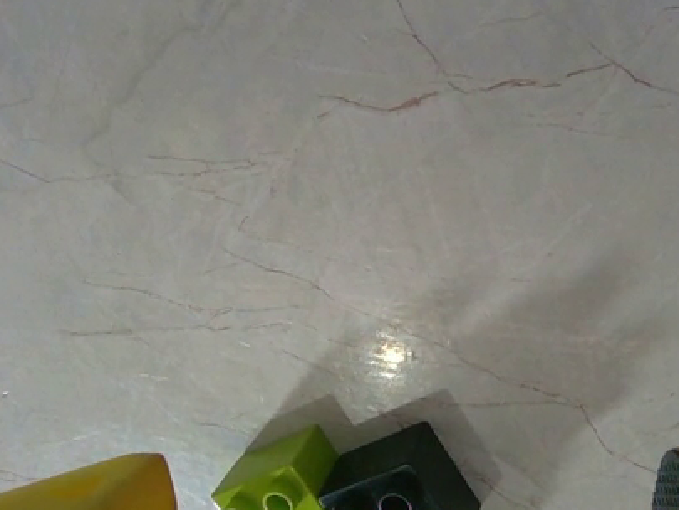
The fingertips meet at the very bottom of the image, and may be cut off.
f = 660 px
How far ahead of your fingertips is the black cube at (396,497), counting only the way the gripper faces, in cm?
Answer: About 5.7 cm
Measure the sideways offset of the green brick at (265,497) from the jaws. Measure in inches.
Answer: 1.6 in to the left
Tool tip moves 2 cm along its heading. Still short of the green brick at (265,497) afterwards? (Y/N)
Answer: Y
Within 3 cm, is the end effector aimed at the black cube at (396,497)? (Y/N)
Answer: N
